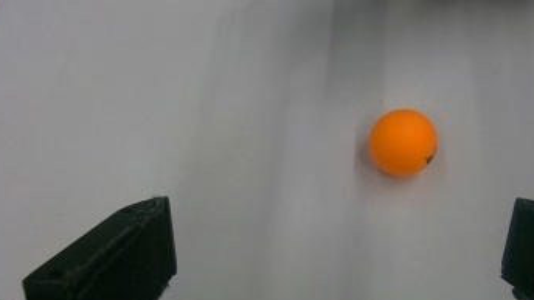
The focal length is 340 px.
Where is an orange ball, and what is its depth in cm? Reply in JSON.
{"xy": [404, 134], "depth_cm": 18.9}
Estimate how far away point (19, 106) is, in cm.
28.1
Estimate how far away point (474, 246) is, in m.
0.196
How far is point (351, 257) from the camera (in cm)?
20.3
